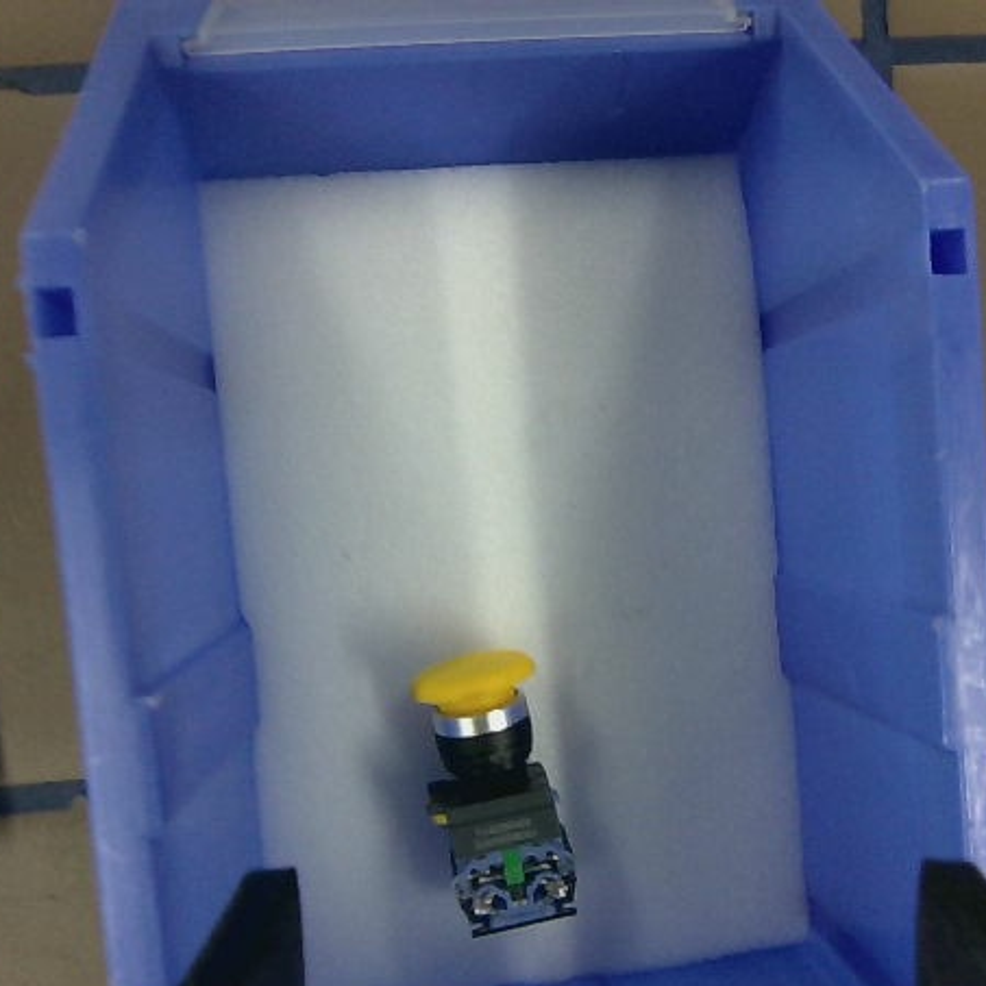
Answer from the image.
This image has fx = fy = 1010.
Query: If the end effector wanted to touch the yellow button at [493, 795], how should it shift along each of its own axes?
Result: 0.9 in to the left, then 1.5 in down, then 5.4 in forward
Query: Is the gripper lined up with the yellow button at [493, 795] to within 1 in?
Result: no
